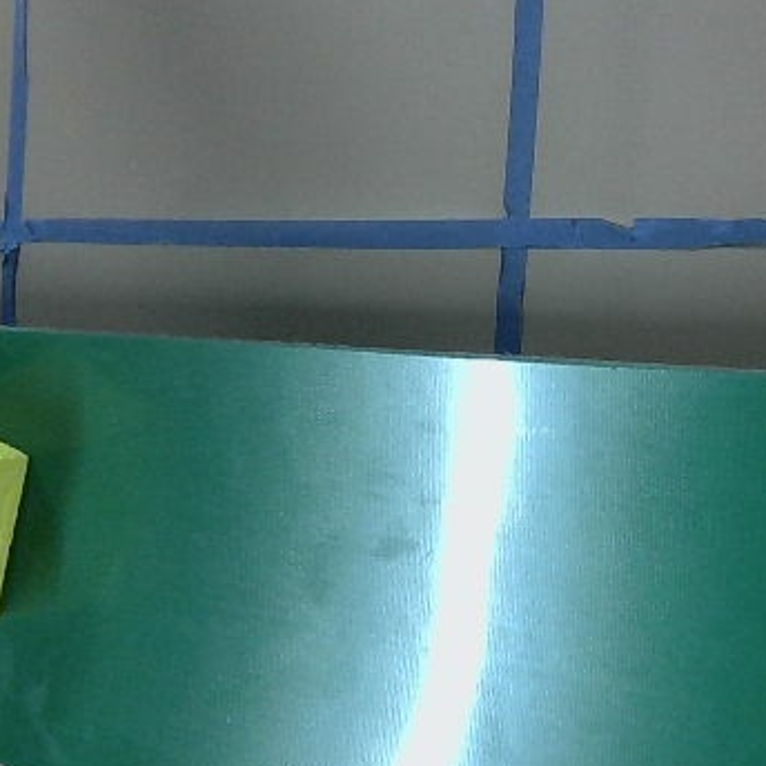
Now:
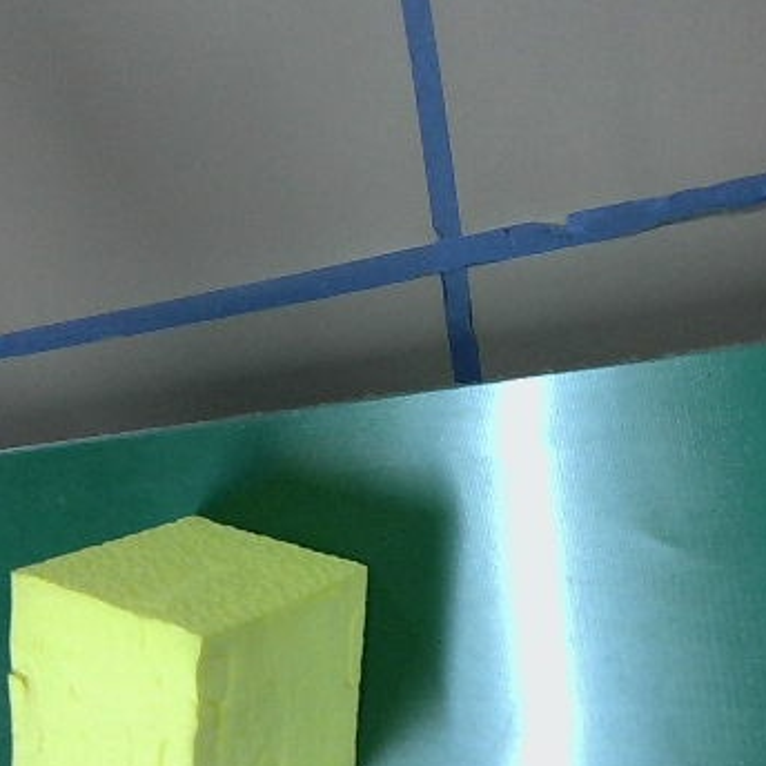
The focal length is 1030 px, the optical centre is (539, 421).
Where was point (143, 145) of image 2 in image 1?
[234, 68]
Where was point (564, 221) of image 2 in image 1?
[630, 224]
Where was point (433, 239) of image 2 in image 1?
[501, 215]
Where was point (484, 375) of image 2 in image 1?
[522, 352]
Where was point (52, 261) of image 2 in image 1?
[118, 160]
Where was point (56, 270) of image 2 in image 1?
[121, 169]
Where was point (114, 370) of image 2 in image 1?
[158, 276]
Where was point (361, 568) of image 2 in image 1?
moved
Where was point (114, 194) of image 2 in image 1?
[195, 109]
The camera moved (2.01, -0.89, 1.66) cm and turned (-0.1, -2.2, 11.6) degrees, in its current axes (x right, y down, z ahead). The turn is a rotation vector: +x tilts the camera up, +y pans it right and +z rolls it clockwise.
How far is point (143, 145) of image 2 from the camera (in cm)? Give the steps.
Match in image 1: (234, 68)
Lens distortion: small
Without the rotation = (234, 68) rotated by (0.1, 2.2, -11.6) degrees = (212, 134)
Shift in x = 212 - 143 = 69 px
Pixels from centre = 212 - 539 = -327 px
Depth = (focal length * move right - pixels from centre * move ahead) / shift = (1030 * 2.01 - (-327) * 1.66) / 69 = (2070.3 - (-542.82)) / 69 = 2613.12 / 69 = 37.9 cm
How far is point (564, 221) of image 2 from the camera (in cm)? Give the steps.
Match in image 1: (630, 224)
Lens distortion: small
Without the rotation = (630, 224) rotated by (0.1, 2.2, -11.6) degrees = (628, 203)
Shift in x = 628 - 564 = 64 px
Pixels from centre = 628 - 539 = 89 px
Depth = (focal length * move right - pixels from centre * move ahead) / shift = (1030 * 2.01 - 89 * 1.66) / 64 = (2070.3 - 147.74) / 64 = 1922.56 / 64 = 30.0 cm
